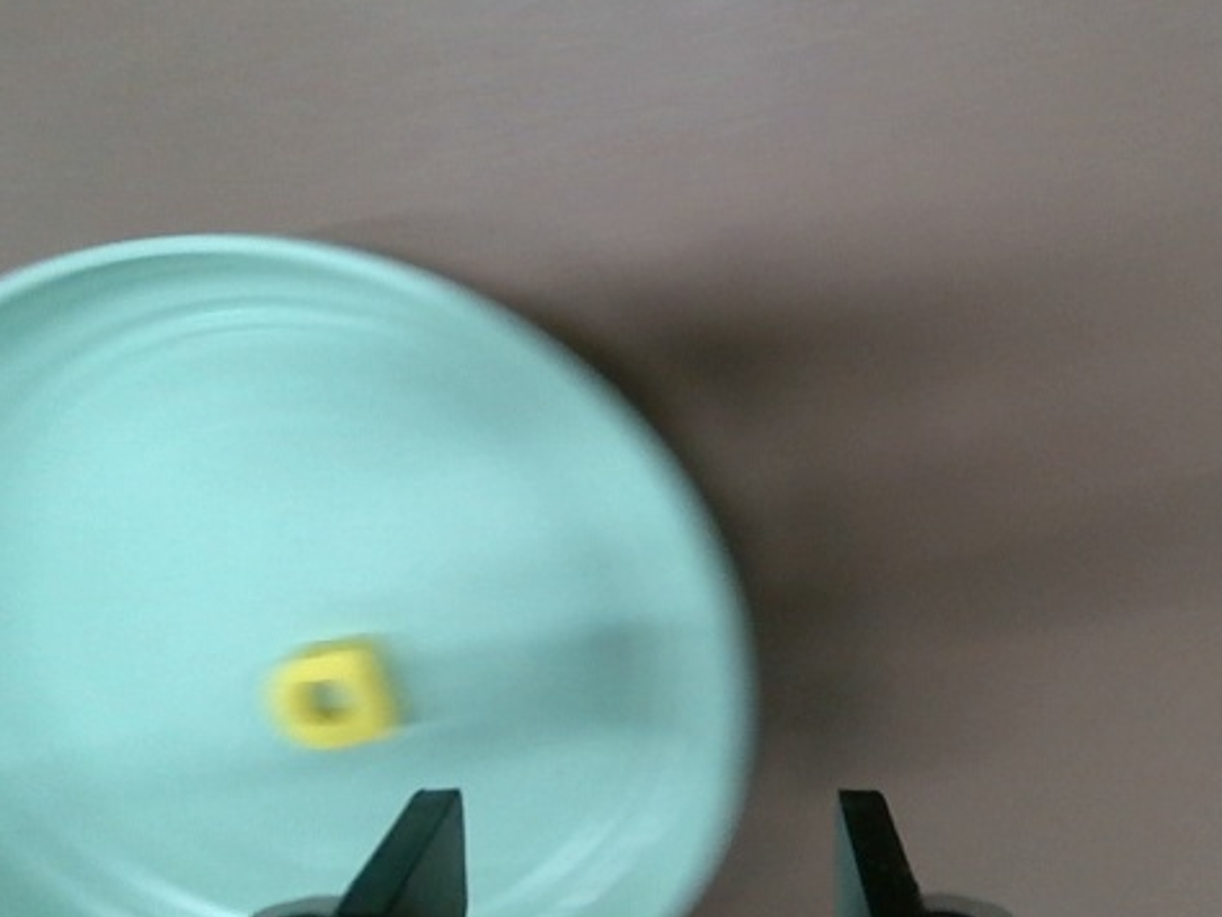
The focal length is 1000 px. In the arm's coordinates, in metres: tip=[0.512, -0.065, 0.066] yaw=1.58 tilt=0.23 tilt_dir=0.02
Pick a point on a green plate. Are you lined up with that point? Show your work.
Green plate: at (182, 461)
Spot straight below the gripper: (661, 658)
Error right in the image ≈ -0.103 m
Error up in the image ≈ 0.045 m
Image right, in the arm's axes = (cos(yaw), sin(yaw)) = (cos(1.58), sin(1.58)) = (-0.009, 1.000)
Image up, in the arm's axes = (-sin(yaw), cos(yaw)) = (-1.000, -0.009)
Move = error right × image right + error up × image up = -0.103 × (-0.009, 1.000) + 0.045 × (-1.000, -0.009) = (-0.044, -0.103) m
New position = tip + move = (0.512, -0.065) + (-0.044, -0.103) = (0.468, -0.168) m
Distance to move = √((-0.044)² + (-0.103)²) = 0.112 m
Lined up (within 0.02 m)? 0.112 ≥ 0.02, so no
